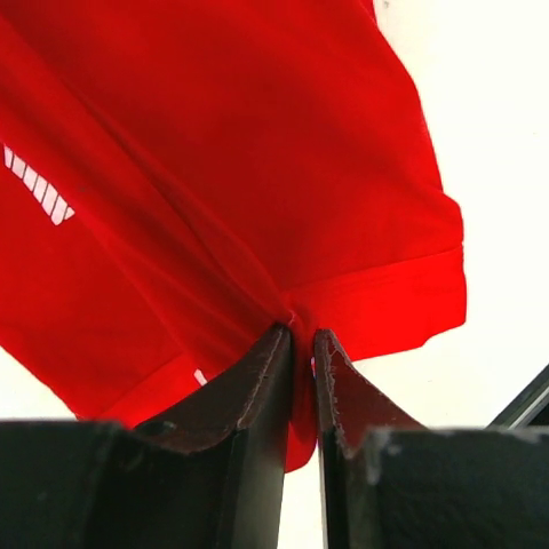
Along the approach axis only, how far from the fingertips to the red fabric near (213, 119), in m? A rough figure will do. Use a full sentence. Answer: Measured along the approach axis, the fingertips are short of the red fabric near (213, 119) by 0.07 m.
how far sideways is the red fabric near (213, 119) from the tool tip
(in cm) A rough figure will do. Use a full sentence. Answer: With respect to the gripper tips, the lateral displacement of the red fabric near (213, 119) is 3 cm to the left.
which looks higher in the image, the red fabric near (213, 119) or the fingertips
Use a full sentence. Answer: In the image, the red fabric near (213, 119) appears higher than the fingertips.
